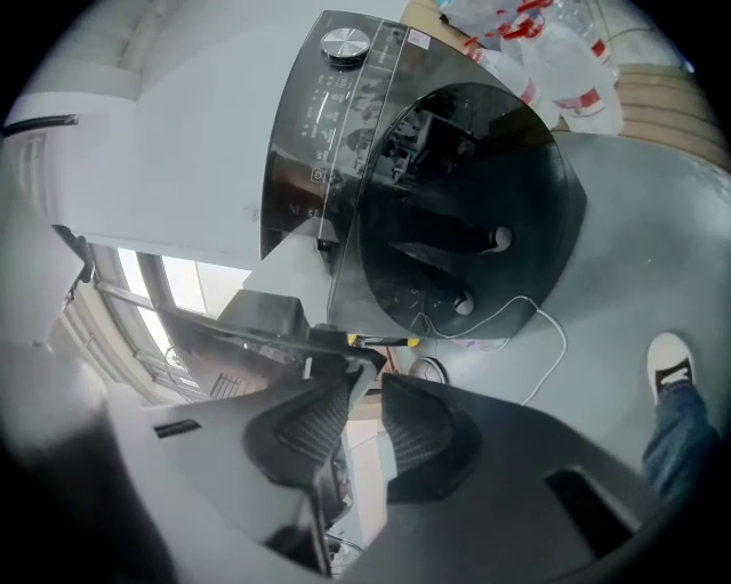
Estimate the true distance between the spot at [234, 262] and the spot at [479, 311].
Roughly 134.7 cm in a straight line.
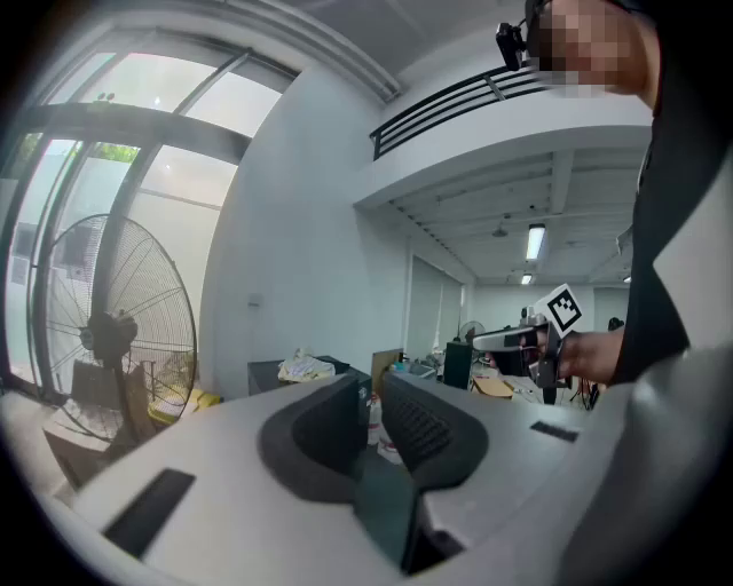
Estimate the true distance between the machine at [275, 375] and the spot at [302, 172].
Roughly 168.6 cm in a straight line.
